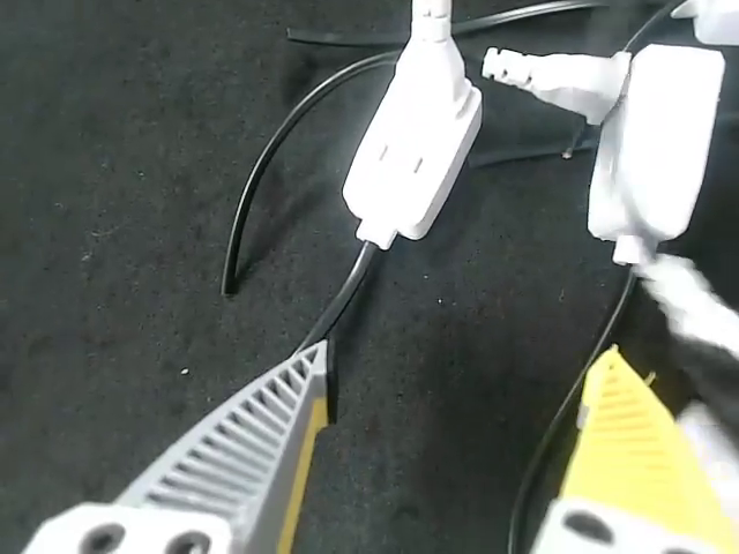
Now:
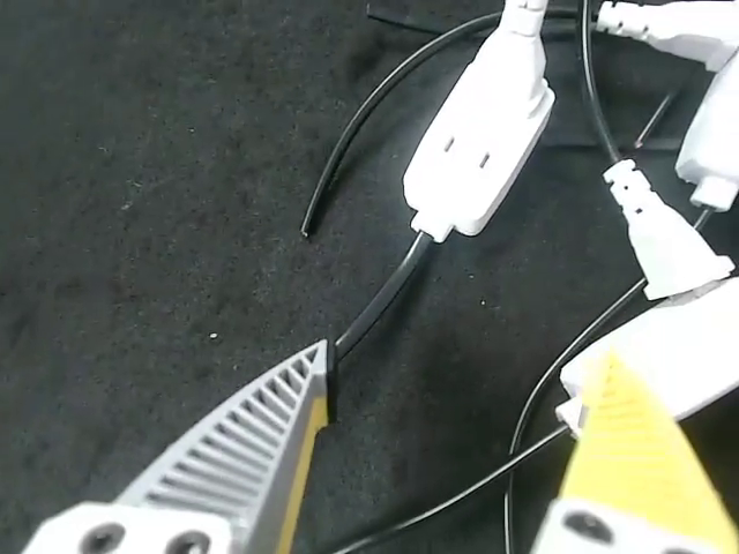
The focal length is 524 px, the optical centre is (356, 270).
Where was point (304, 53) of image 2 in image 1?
[239, 83]
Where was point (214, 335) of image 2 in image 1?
[185, 370]
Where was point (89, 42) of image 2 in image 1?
[34, 103]
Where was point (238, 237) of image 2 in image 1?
[197, 271]
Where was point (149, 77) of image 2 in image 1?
[95, 129]
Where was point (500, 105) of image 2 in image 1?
[424, 107]
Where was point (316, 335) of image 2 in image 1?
[284, 356]
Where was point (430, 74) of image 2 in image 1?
[362, 86]
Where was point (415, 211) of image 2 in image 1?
[359, 220]
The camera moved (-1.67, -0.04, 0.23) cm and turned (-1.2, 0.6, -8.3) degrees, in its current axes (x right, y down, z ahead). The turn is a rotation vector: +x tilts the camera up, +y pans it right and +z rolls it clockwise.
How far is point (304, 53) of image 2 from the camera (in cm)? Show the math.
Same point in image 1: (239, 83)
Lens distortion: small
Without the rotation = (239, 83) rotated by (1.2, -0.6, 8.3) degrees = (262, 55)
Parallax in x = 262 - 304 = -42 px
Pixels from centre = 262 - 356 = -94 px
Depth = (focal length * move right - pixels from centre * move ahead) / parallax = (524 * (-1.67) - (-94) * 0.23) / (-42) = (-875.08 - (-21.62)) / (-42) = -853.46 / (-42) = 20.3 cm
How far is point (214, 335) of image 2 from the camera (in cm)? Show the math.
Same point in image 1: (185, 370)
Lens distortion: small
Without the rotation = (185, 370) rotated by (1.2, -0.6, 8.3) degrees = (168, 333)
Parallax in x = 168 - 214 = -46 px
Pixels from centre = 168 - 356 = -188 px
Depth = (focal length * move right - pixels from centre * move ahead) / parallax = (524 * (-1.67) - (-188) * 0.23) / (-46) = (-875.08 - (-43.24)) / (-46) = -831.84 / (-46) = 18.1 cm
